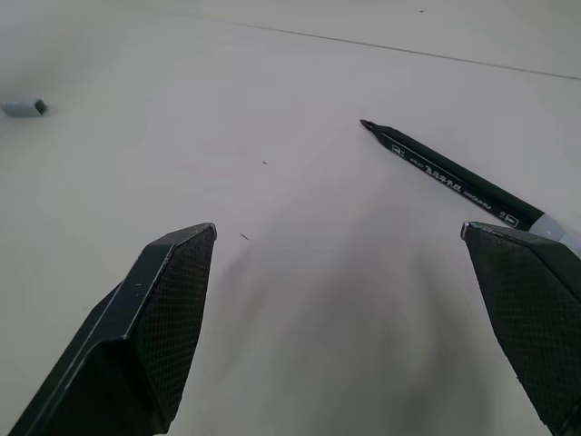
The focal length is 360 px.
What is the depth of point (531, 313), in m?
0.07
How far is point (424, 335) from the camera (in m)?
0.13
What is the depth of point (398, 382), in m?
0.12
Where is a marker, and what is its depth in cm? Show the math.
Pixel: (448, 178)
Edge pixels: (465, 197), (477, 175)
Apparent size = √((477 − 465)² + (197 − 175)²) = 25 px
Actual size ≈ 1.1 cm
Depth = focal length × actual size ÷ apparent size = 360 × 1.1 ÷ 25 = 15.8 cm
